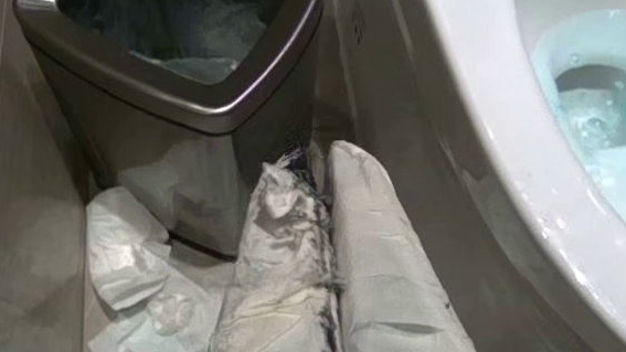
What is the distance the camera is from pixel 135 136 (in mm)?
652

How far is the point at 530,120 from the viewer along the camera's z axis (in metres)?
0.414

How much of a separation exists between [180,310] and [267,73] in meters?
0.342

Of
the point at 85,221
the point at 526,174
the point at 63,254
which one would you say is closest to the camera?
the point at 526,174

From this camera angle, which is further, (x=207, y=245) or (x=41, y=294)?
(x=207, y=245)

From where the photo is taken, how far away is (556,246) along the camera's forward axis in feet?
1.241

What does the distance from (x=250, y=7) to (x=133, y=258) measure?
31.4cm

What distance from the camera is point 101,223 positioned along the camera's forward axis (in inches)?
32.53

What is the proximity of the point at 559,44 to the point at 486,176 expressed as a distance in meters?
0.289

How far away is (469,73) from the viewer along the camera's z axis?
42.6 cm

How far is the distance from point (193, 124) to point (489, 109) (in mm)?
254

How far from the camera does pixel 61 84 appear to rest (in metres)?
0.641

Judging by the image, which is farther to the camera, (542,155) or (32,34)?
(32,34)

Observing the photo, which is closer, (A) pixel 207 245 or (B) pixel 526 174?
(B) pixel 526 174

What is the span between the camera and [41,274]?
2.189 feet

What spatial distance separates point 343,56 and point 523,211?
637 millimetres

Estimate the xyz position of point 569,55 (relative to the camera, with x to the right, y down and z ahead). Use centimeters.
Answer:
(22.4, -10.5, 65.7)

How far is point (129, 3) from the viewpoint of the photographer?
717mm

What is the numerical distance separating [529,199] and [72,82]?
0.413 meters

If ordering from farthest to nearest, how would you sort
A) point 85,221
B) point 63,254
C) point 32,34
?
point 85,221, point 63,254, point 32,34

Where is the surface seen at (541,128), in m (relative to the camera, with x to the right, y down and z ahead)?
(0.126, -0.026, 0.412)

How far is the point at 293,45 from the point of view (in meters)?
0.587

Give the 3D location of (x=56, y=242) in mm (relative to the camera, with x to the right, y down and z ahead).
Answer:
(-268, 69, 729)
